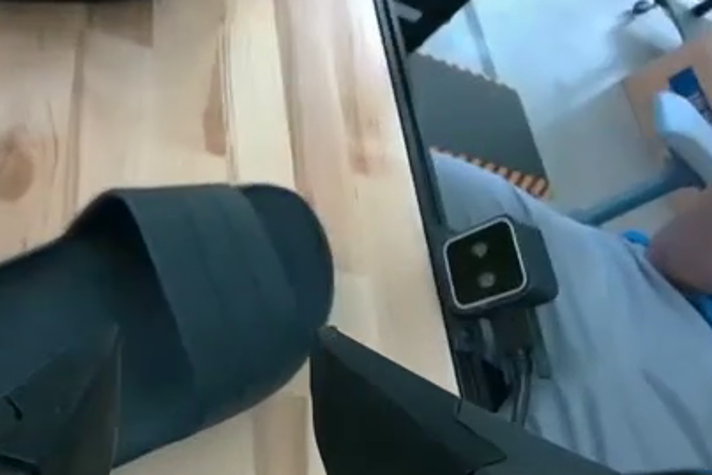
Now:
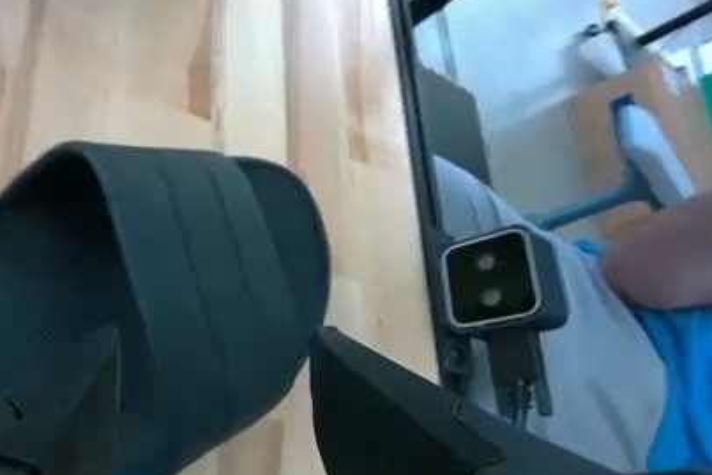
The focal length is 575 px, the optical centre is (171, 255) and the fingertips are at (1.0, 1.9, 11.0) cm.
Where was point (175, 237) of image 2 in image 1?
[195, 255]
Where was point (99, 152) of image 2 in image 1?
[132, 194]
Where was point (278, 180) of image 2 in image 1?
[280, 201]
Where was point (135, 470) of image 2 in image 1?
[168, 430]
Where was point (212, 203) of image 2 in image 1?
[222, 226]
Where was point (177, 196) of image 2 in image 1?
[194, 222]
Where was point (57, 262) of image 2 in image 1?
[110, 277]
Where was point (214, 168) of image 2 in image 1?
[222, 197]
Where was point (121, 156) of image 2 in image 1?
[148, 195]
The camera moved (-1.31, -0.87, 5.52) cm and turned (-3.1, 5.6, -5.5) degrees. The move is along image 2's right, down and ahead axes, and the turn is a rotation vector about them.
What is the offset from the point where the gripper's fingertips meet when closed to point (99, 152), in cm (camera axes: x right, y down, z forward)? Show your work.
In image 1: (132, 194)
Lens distortion: small
Corrected for the turn = (132, 194) rotated by (3.1, -5.6, 5.5) degrees = (82, 155)
Shift in x = 82 - 99 = -17 px
Pixels from centre = 82 - 171 = -89 px
Depth = (focal length · move right - pixels from centre · move ahead) / shift = (575 · (-1.31) - (-89) · 5.52) / (-17) = (-753.25 - (-491.28)) / (-17) = -261.97 / (-17) = 15.4 cm
Right of the camera = (x - centre x) · depth / focal length = (99 - 171) · 15.4 / 575 = -1.9 cm
Down from the camera = (y - centre y) · depth / focal length = (152 - 255) · 15.4 / 575 = -2.8 cm
From the fingertips = (right, down, depth) - fingertips = (-1.9, -2.8, 15.4) - (1.0, 1.9, 11.0) = (-2.9, -4.7, 4.4) cm
Between the fingers? no
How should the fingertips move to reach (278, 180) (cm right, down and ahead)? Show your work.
In image 1: (280, 201)
Lens distortion: small
Corrected for the turn = (280, 201) rotated by (3.1, -5.6, 5.5) degrees = (229, 178)
Shift in x = 229 - 278 = -49 px
Pixels from centre = 229 - 171 = 58 px
Depth = (focal length · move right - pixels from centre · move ahead) / shift = (575 · (-1.31) - 58 · 5.52) / (-49) = (-753.25 - 320.16) / (-49) = -1073.41 / (-49) = 21.9 cm
Right of the camera = (x - centre x) · depth / focal length = (278 - 171) · 21.9 / 575 = 4.1 cm
Down from the camera = (y - centre y) · depth / focal length = (180 - 255) · 21.9 / 575 = -2.9 cm
From the fingertips = (right, down, depth) - fingertips = (4.1, -2.9, 21.9) - (1.0, 1.9, 11.0) = (3.1, -4.8, 10.9) cm
Between the fingers? no
